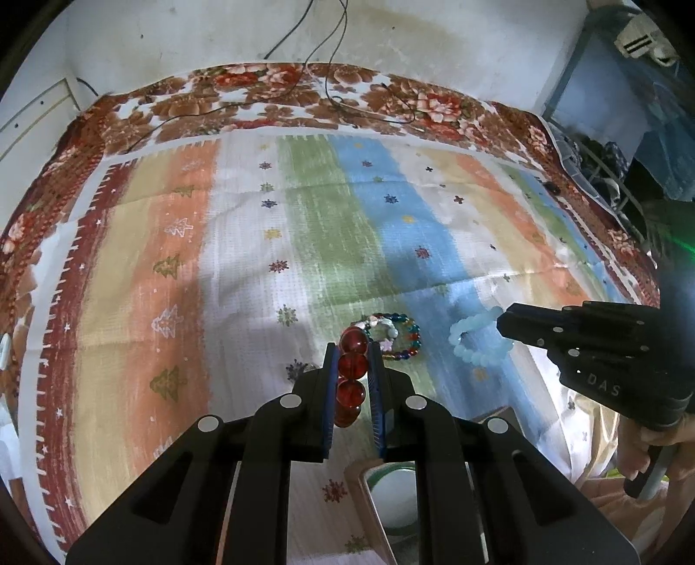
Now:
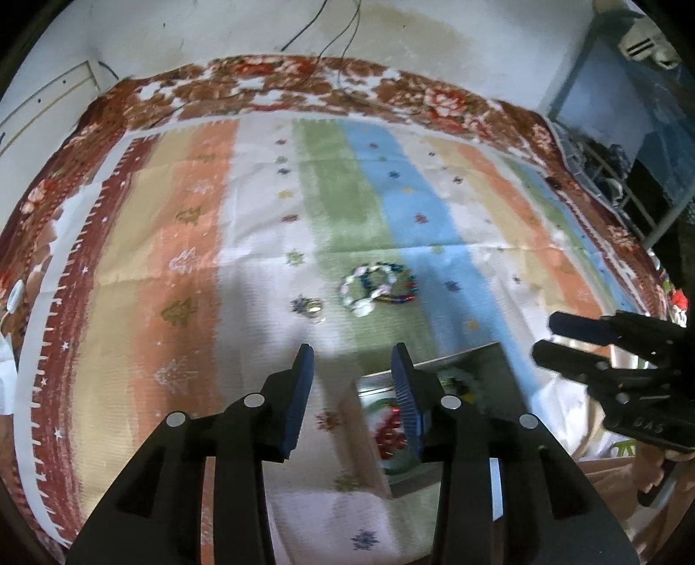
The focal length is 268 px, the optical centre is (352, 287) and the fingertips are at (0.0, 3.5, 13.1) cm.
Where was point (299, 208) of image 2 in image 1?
[289, 251]
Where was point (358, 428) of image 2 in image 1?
[362, 495]
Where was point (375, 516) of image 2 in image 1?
out of view
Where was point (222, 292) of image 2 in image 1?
[210, 360]
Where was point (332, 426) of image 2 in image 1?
[338, 496]
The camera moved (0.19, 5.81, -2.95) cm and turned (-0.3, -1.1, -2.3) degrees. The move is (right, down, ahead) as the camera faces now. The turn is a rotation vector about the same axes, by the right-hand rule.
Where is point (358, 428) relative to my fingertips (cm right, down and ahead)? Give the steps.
Same point in image 1: (362, 495)
Lens distortion: too large to triangulate
Estimated depth ≈ 18.4 cm
Right of the camera ≈ 0.5 cm
Down from the camera ≈ 10.8 cm
From the fingertips = (right, down, depth) - fingertips = (0.5, 10.8, 18.4) - (0.0, 3.5, 13.1) = (0.5, 7.3, 5.3) cm
Between the fingers? no
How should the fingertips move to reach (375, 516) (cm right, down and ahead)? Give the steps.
Same point in image 1: out of view, so can't triangulate
Estimated depth ≈ 16.4 cm
Right of the camera ≈ 1.9 cm
Down from the camera ≈ 19.4 cm
From the fingertips = (right, down, depth) - fingertips = (1.9, 19.4, 16.4) - (0.0, 3.5, 13.1) = (1.9, 15.9, 3.3) cm
Between the fingers? no
